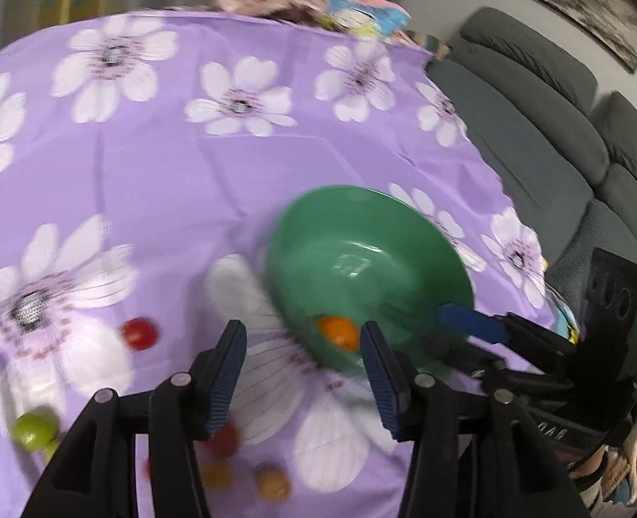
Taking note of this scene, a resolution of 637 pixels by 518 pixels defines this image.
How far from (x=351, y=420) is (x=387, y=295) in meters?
0.164

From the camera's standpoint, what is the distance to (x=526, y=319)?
0.174 meters

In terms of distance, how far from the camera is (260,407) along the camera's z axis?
0.194 meters

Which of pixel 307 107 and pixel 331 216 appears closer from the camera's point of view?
pixel 331 216

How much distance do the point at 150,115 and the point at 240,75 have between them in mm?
214

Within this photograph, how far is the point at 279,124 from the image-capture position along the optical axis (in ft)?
1.651

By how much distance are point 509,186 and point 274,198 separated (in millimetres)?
600

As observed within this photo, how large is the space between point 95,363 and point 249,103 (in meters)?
0.558

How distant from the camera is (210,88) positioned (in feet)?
1.464

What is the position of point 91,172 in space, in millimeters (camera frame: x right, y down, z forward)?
(-317, -121, 273)

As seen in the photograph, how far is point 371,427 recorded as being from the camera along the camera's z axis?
0.197 meters

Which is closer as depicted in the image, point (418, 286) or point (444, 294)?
point (444, 294)

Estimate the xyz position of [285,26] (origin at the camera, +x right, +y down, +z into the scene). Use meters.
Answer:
(-0.063, -0.484, 0.419)

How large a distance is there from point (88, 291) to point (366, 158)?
21.04 inches

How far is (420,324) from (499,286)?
0.275 m

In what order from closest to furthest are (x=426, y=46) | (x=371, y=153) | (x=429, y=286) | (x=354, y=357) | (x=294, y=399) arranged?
(x=354, y=357), (x=294, y=399), (x=429, y=286), (x=371, y=153), (x=426, y=46)

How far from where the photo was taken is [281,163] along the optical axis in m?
0.414

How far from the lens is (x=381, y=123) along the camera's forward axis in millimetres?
653

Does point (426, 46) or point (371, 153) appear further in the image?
point (426, 46)

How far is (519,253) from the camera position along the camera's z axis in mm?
550

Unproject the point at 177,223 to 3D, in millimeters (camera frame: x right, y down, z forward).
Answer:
(-154, -39, 273)

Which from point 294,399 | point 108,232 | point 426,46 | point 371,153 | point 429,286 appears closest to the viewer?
point 294,399

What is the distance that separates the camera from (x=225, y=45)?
418 millimetres
